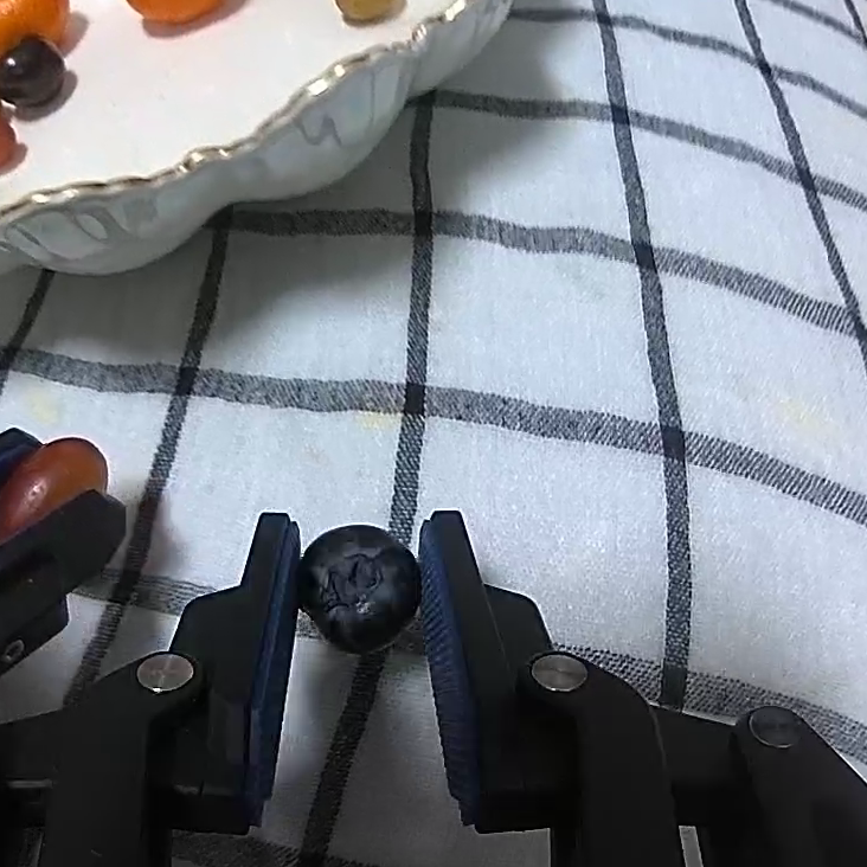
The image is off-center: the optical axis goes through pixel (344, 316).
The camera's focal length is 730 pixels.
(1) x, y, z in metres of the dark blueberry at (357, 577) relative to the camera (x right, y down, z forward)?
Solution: (0.000, 0.039, 0.115)
